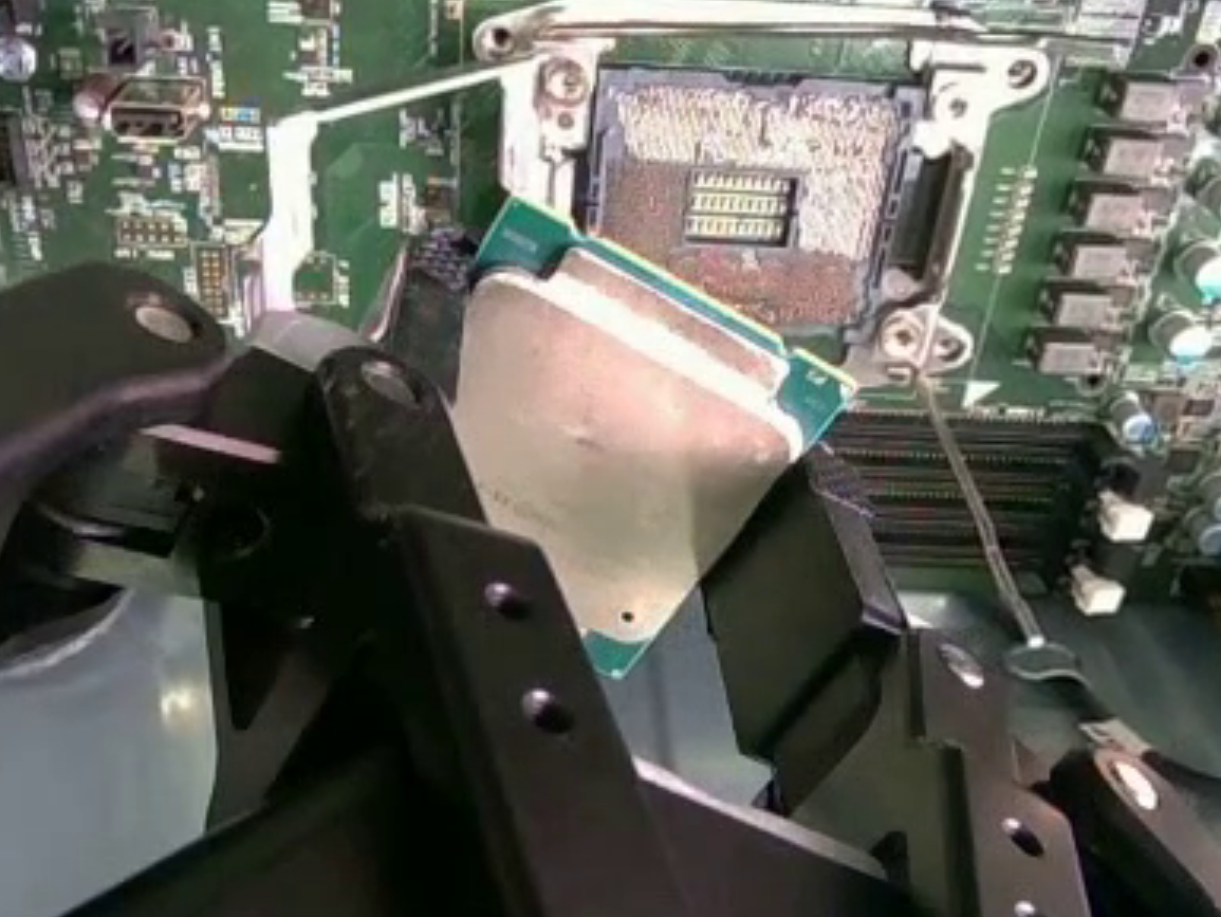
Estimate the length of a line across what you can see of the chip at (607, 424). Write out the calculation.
Real size ≈ 4.2 cm
Opposite edges: (464, 306), (733, 528)
Apparent size = √((733 − 464)² + (528 − 306)²) = 349 px
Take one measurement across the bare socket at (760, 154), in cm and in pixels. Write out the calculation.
Real size ≈ 9.2 cm
Opposite edges: (495, 77), (967, 214)
Apparent size = √((967 − 495)² + (214 − 77)²) = 491 px
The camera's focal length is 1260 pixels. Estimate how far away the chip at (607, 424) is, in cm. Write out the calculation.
Distance from the camera = focal length × real size ÷ apparent size = 1260 × 4.2 ÷ 349 = 15.2 cm
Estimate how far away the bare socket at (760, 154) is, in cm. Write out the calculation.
Distance from the camera = focal length × real size ÷ apparent size = 1260 × 9.2 ÷ 491 = 23.6 cm
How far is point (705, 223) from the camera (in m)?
0.240
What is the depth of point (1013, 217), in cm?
24.1
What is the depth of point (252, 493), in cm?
11.3
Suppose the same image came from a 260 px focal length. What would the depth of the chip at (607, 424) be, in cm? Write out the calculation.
Distance from the camera = focal length × real size ÷ apparent size = 260 × 4.2 ÷ 349 = 3.1 cm
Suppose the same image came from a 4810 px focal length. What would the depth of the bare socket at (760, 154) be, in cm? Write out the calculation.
Distance from the camera = focal length × real size ÷ apparent size = 4810 × 9.2 ÷ 491 = 90.1 cm
